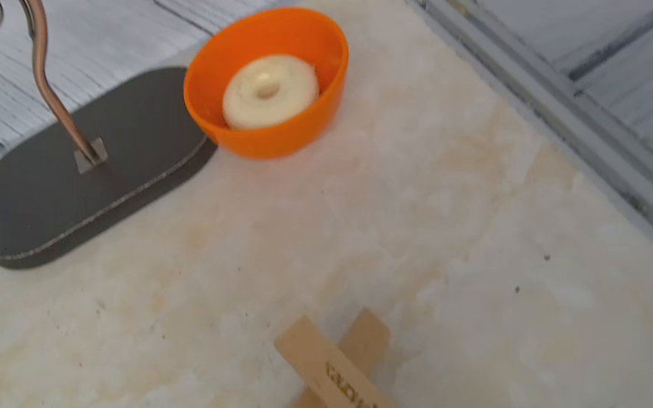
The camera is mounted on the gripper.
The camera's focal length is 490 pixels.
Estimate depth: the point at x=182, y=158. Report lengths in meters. Seen from the camera, the point at x=182, y=158 lies at a depth of 0.338 meters.
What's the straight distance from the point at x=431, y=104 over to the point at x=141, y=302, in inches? Measured in 3D, the distance from the point at x=431, y=104 to the point at x=141, y=302 is 9.2 inches.
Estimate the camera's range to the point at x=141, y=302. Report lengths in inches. From the lens, the point at x=141, y=302 is about 11.9 inches away.
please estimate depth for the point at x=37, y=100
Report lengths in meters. In camera coordinates, the point at x=37, y=100 has a depth of 0.415 meters.
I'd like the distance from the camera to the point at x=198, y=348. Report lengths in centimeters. From where the picture was taken, the point at x=198, y=348 is about 28.1 centimeters away.
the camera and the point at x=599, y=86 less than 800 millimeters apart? Yep
